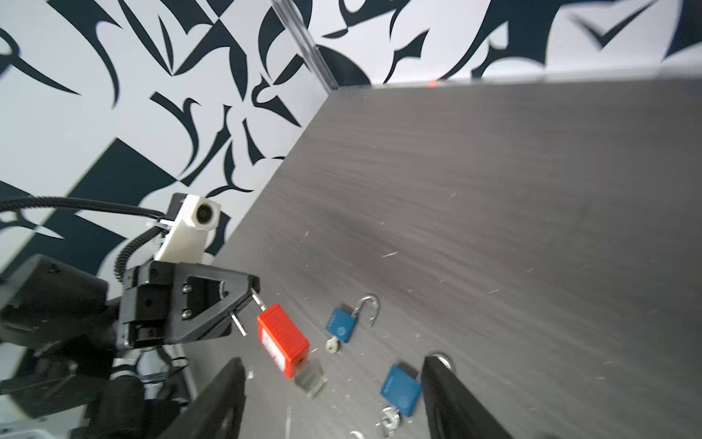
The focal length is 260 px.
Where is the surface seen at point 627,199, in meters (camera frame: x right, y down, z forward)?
(0.292, -0.020, 0.294)

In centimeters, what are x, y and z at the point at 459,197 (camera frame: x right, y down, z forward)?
(15.8, -2.9, 38.8)

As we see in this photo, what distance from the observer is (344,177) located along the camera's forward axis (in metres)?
0.540

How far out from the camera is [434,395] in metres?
0.084

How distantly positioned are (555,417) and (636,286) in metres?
0.136

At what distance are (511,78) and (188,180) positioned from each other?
2.331 ft

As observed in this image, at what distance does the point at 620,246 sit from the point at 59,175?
853 mm

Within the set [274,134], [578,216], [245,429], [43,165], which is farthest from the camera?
[274,134]

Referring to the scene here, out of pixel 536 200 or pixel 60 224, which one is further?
pixel 60 224

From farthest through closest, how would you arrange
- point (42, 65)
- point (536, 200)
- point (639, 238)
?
point (42, 65) → point (536, 200) → point (639, 238)

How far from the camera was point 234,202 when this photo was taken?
71.0 cm

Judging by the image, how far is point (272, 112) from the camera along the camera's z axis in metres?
0.718

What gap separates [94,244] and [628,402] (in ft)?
2.751

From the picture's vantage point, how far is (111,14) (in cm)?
45.2

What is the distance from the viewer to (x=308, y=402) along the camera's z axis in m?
0.342

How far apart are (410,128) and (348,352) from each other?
1.290ft

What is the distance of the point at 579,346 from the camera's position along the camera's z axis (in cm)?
25.2

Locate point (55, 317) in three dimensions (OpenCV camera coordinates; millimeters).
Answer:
(-257, 80, 204)

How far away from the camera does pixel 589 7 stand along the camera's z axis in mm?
365

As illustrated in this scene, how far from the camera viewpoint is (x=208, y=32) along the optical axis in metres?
0.565

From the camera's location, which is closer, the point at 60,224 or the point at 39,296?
the point at 39,296

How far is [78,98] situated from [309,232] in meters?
0.487

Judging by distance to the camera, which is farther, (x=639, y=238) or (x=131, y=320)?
(x=639, y=238)
